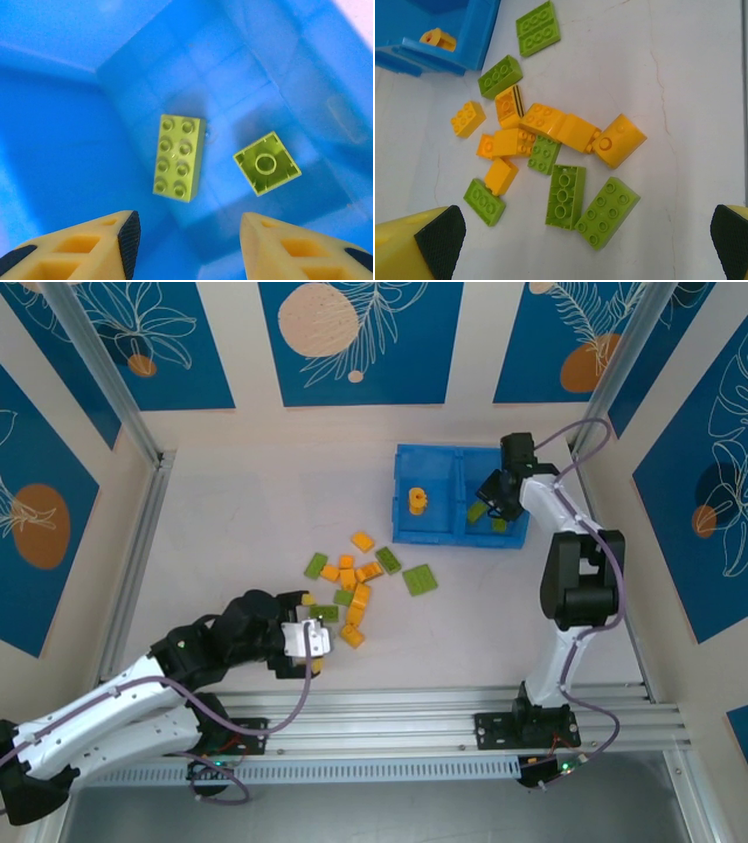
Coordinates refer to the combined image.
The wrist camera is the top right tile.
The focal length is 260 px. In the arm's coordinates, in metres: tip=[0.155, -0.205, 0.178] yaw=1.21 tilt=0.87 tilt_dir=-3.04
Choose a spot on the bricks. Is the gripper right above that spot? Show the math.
Bricks: pixel (563, 196)
Spot straight below the gripper: (671, 208)
Error right in the image ≈ -0.106 m
Error up in the image ≈ 0.014 m
Image right, in the arm's axes = (cos(yaw), sin(yaw)) = (cos(1.21), sin(1.21)) = (0.353, 0.936)
Image up, in the arm's axes = (-sin(yaw), cos(yaw)) = (-0.936, 0.353)
Move = error right × image right + error up × image up = -0.106 × (0.353, 0.936) + 0.014 × (-0.936, 0.353) = (-0.051, -0.094) m
Goal = tip + move = (0.155, -0.205) + (-0.051, -0.094) = (0.104, -0.299) m
Distance to move = √((-0.051)² + (-0.094)²) = 0.107 m
Lined up (within 0.02 m)? 0.107 ≥ 0.02, so no
